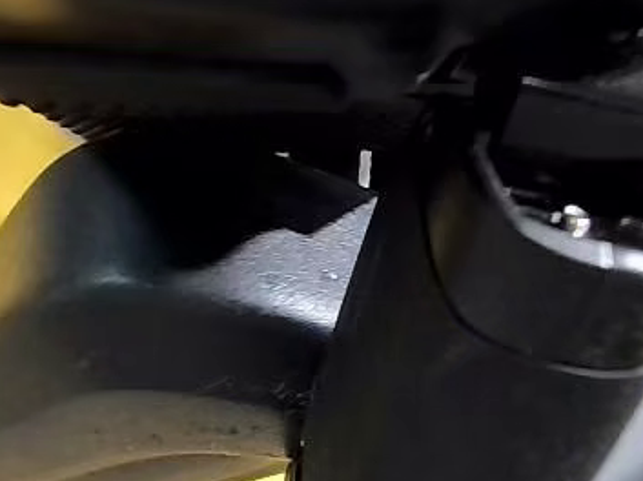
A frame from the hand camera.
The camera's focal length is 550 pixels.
In the actual world, the surface at x=144, y=394 is how far from the surface at x=22, y=305, in centimeters? Number only. Answer: 2.4
The surface at x=28, y=308 is how far from the surface at x=414, y=405, in centimeters? Number only. Answer: 6.1
Which is farther out, the surface at x=496, y=312 or the surface at x=144, y=394? Answer: surface at x=144, y=394
What's the straight distance from the surface at x=379, y=412 over to the surface at x=403, y=419, in centimeters? Number only. Answer: 0.3
What is the distance between the camera and the surface at x=403, y=419, in centimeters? Number only. Answer: 7.2
